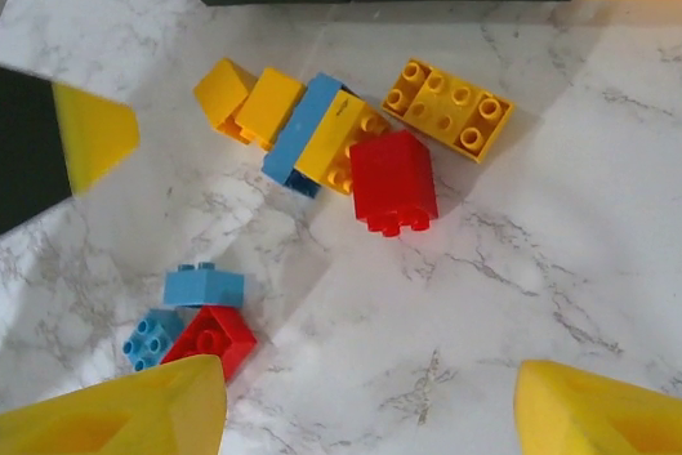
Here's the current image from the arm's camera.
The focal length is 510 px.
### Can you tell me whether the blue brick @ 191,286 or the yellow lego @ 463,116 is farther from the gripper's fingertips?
blue brick

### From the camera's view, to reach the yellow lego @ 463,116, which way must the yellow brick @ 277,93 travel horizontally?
right

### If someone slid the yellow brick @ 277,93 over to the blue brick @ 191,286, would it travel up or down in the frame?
down

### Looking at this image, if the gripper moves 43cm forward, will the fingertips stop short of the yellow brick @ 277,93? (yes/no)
no

